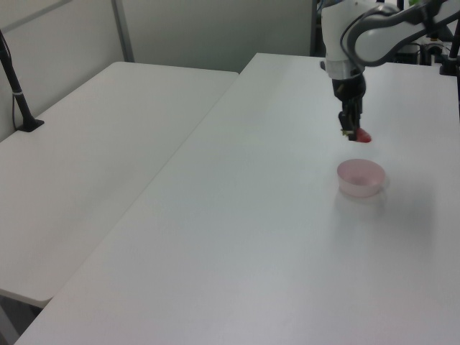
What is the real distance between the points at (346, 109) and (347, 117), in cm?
2.5
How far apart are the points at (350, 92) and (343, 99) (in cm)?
2.6
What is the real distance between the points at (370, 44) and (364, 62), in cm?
4.5
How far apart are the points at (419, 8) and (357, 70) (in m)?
0.22
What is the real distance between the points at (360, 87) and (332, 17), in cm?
18.9
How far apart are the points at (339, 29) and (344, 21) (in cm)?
1.8
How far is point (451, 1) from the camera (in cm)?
81.6
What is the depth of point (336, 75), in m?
1.05
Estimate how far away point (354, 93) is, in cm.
107.3
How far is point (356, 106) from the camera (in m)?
1.10
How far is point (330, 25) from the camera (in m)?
0.99
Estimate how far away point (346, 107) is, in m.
1.09
